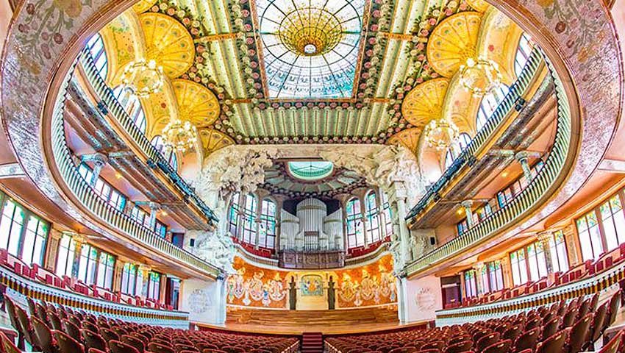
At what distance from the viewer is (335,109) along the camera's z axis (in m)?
20.9

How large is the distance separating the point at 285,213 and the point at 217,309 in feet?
38.4

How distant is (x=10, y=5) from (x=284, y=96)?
14876mm

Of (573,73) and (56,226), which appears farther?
(56,226)

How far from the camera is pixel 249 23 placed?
1541 cm

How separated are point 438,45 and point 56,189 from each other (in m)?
13.5

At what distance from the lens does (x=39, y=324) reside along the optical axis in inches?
165

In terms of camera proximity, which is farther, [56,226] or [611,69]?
[56,226]

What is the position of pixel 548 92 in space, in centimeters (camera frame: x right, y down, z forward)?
(622, -221, 1136)

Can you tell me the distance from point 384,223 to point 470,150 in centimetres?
1242

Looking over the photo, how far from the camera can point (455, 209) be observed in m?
19.9

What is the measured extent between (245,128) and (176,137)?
571cm

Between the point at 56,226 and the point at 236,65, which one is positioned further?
the point at 236,65

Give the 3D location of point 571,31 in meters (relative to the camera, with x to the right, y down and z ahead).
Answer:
(3.80, -2.13, 6.33)

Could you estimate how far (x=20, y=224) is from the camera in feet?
40.3

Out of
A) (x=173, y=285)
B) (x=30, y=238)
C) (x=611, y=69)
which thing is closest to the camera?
(x=611, y=69)

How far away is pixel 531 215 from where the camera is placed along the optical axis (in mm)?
12414

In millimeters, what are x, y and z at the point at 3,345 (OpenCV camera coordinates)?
(-1595, 870, 2229)

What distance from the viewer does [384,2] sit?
14555 mm

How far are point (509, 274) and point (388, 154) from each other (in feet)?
29.1

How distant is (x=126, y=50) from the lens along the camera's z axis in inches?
601

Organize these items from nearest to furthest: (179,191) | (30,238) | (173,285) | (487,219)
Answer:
(30,238), (487,219), (179,191), (173,285)

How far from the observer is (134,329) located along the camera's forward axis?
7195 mm
